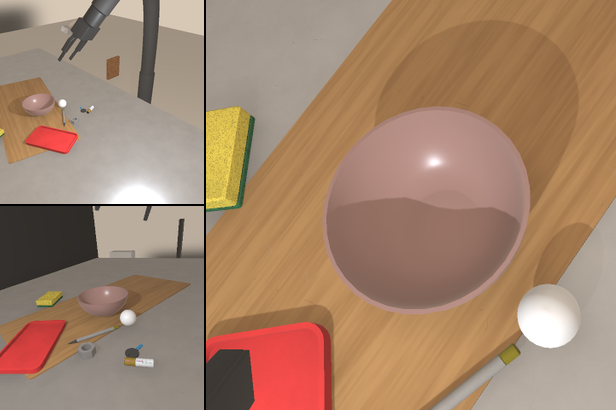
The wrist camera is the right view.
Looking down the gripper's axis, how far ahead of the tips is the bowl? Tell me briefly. 28.2 cm forward.
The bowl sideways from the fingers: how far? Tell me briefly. 1.6 cm to the left, more or less.
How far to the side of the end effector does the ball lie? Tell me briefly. Maybe 6.1 cm to the right.
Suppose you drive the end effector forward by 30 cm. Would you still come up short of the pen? no
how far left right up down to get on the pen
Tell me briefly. Move 2.0 cm to the right and 13.2 cm down to align with the pen.
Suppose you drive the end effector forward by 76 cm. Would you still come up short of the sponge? no
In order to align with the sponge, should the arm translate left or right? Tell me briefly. The sponge? left.
